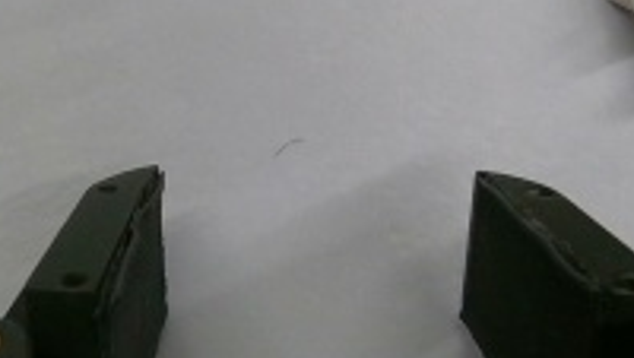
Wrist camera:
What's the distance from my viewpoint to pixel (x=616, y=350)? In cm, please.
6.9 centimetres
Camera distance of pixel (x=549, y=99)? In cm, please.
12.3 centimetres
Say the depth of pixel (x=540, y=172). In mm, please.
113 millimetres
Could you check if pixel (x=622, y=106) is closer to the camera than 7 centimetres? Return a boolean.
false
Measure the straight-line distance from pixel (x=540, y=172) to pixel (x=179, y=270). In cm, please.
5.9 centimetres
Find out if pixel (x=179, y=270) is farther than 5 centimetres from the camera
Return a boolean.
true
